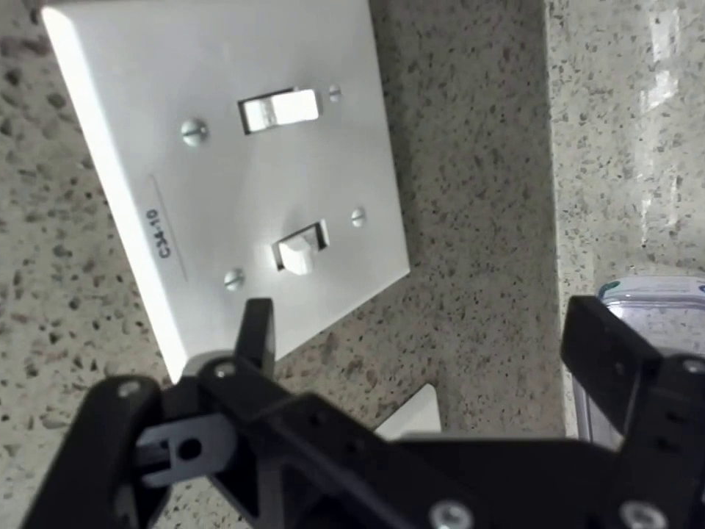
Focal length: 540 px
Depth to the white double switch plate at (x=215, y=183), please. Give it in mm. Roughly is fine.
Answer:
156
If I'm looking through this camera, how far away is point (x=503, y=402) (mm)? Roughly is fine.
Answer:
327
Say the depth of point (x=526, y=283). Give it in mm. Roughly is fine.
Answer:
329
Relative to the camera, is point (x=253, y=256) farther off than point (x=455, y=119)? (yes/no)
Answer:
No.
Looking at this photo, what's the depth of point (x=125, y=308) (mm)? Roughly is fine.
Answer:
144
